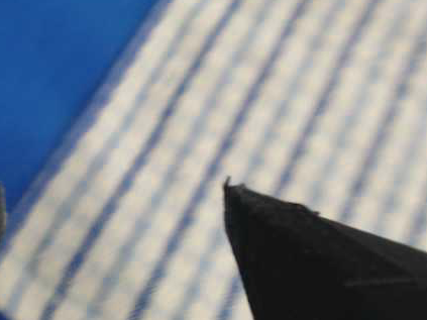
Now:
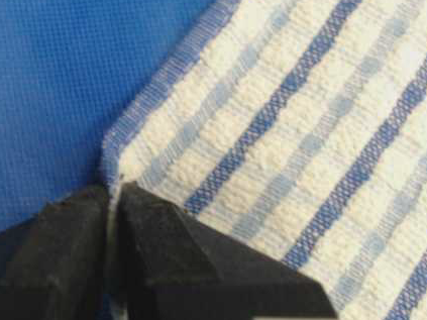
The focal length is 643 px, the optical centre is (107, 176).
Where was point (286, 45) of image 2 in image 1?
[107, 170]
